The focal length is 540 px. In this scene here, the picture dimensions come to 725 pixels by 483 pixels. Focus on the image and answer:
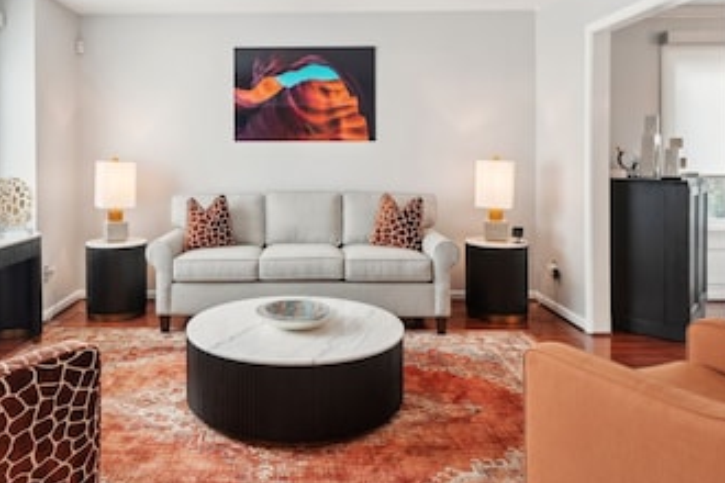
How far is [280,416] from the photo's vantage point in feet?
7.52

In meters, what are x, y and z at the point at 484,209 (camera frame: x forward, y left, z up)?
(4.72, -0.99, 0.31)

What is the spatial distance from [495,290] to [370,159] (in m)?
1.42

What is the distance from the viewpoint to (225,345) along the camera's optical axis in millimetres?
2403

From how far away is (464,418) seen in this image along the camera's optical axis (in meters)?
2.69

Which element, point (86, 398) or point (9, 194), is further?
point (9, 194)

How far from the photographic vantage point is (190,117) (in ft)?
14.2

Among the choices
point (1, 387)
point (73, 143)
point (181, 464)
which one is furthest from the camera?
point (73, 143)

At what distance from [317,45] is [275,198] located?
4.47 feet

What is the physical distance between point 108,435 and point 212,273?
1487mm

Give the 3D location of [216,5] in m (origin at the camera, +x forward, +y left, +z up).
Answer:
(3.96, 1.19, 1.91)

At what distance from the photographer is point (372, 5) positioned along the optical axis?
4.13m

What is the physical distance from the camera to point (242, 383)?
2.29 meters

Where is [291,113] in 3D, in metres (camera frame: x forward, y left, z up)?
(4.41, 0.63, 1.11)

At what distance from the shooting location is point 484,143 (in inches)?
182

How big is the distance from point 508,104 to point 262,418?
338 centimetres

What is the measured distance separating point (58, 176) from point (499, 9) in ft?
12.7

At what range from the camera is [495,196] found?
13.8ft

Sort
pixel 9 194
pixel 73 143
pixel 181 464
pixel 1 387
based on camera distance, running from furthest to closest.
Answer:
1. pixel 73 143
2. pixel 9 194
3. pixel 181 464
4. pixel 1 387

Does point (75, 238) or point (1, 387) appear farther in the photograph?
point (75, 238)

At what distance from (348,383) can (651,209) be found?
2606 mm

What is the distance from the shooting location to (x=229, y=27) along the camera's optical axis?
4.23 metres

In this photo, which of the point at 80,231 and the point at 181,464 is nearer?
the point at 181,464
